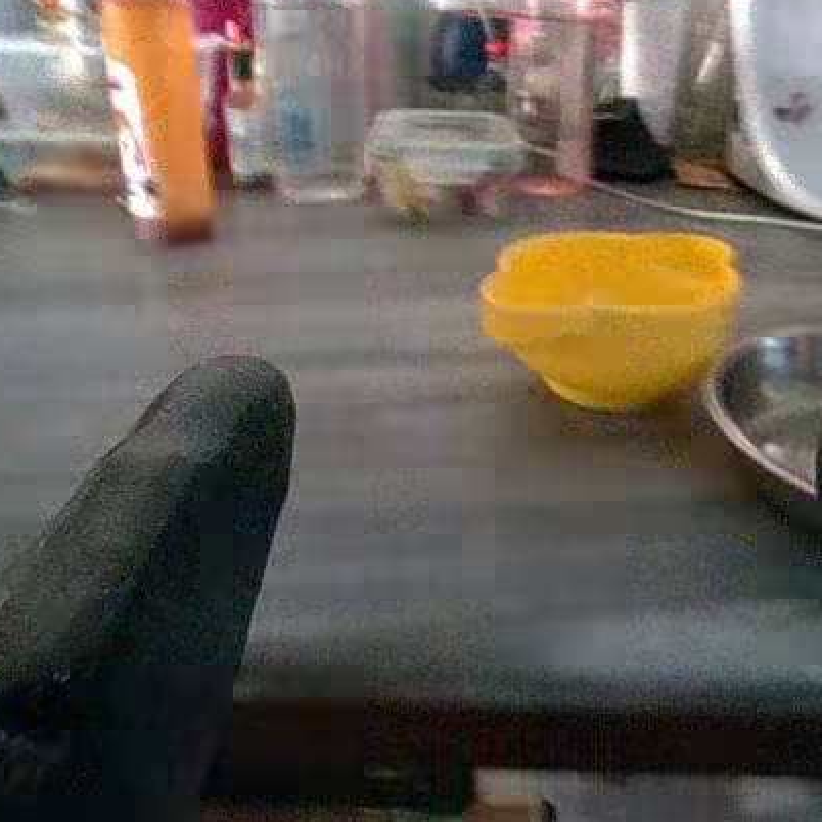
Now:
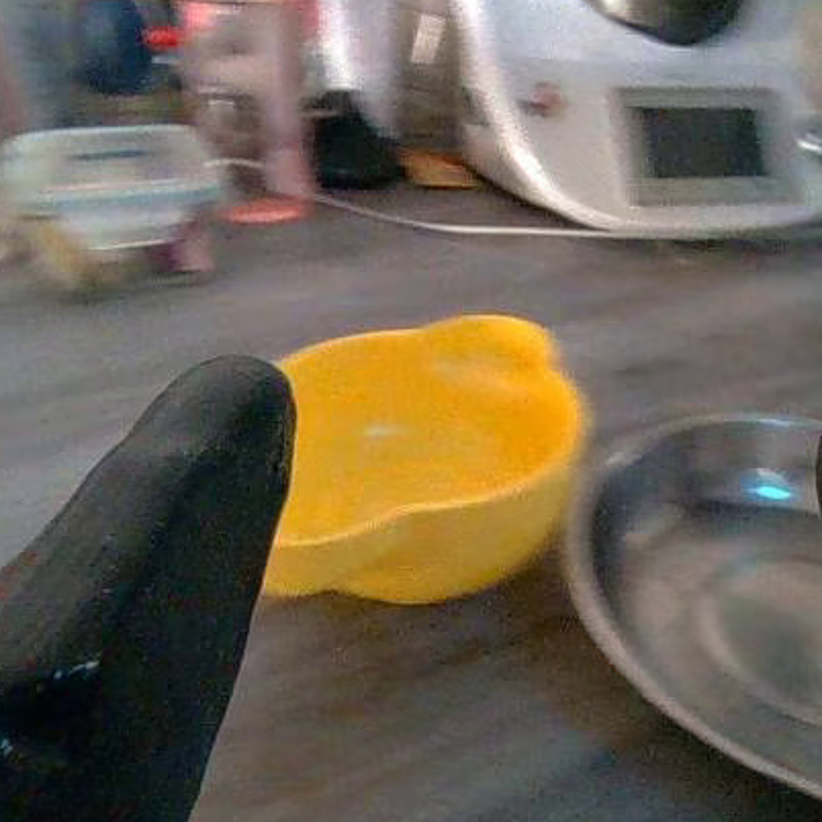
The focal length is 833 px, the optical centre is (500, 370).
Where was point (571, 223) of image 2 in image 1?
[803, 217]
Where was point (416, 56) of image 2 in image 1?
[702, 77]
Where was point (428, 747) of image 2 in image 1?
[583, 470]
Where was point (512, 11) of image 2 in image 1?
[780, 35]
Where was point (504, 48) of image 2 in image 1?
[766, 65]
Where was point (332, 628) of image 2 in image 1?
[537, 406]
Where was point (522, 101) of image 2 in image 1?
[776, 108]
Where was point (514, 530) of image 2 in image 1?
[667, 342]
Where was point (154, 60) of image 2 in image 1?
[488, 66]
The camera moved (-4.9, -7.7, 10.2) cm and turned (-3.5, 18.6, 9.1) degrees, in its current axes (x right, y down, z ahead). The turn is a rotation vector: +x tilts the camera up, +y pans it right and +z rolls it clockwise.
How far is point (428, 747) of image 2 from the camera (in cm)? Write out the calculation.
In image 1: (583, 470)
Lens distortion: small
Without the rotation = (583, 470) rotated by (3.5, -18.6, -9.1) degrees = (322, 427)
Shift in y = 427 − 747 = -320 px
Pixels from centre = 427 − 370 = 57 px
Depth = (focal length × move down − pixels from centre × move ahead) / shift = (833 × (-7.7) − 57 × 10.2) / (-320) = (-6414.1 − 581.4) / (-320) = -6995.5 / (-320) = 21.9 cm
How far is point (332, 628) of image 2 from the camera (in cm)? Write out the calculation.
In image 1: (537, 406)
Lens distortion: small
Without the rotation = (537, 406) rotated by (3.5, -18.6, -9.1) degrees = (263, 371)
Shift in y = 371 − 628 = -257 px
Pixels from centre = 371 − 370 = 1 px
Depth = (focal length × move down − pixels from centre × move ahead) / shift = (833 × (-7.7) − 1 × 10.2) / (-257) = (-6414.1 − 10.2) / (-257) = -6424.3 / (-257) = 25.0 cm
